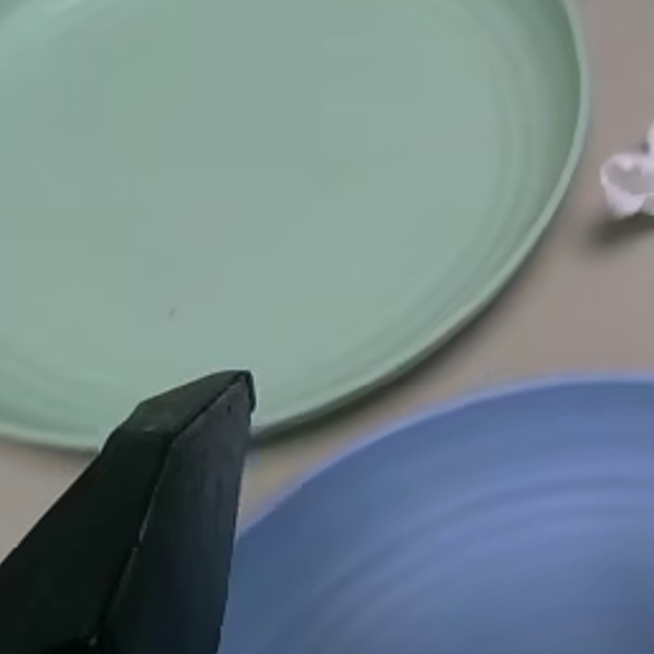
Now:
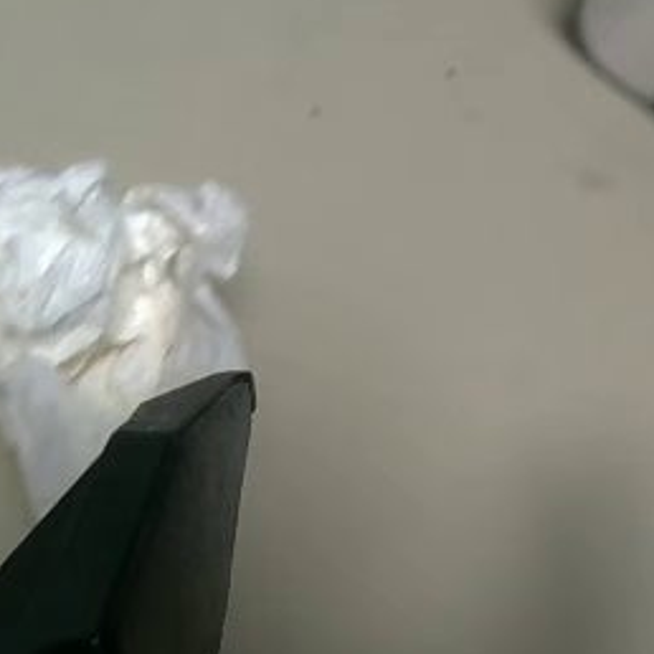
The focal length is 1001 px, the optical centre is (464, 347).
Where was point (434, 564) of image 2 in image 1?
out of view
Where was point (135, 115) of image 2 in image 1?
out of view
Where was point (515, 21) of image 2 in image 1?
out of view
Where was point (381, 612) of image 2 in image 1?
out of view
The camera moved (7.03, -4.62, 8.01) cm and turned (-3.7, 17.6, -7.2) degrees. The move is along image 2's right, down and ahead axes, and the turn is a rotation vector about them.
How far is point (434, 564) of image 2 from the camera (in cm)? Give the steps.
Same point in image 1: out of view, so can't triangulate
Estimated depth: about 17.9 cm
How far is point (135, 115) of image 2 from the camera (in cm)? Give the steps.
Same point in image 1: out of view, so can't triangulate
Estimated depth: about 20.5 cm
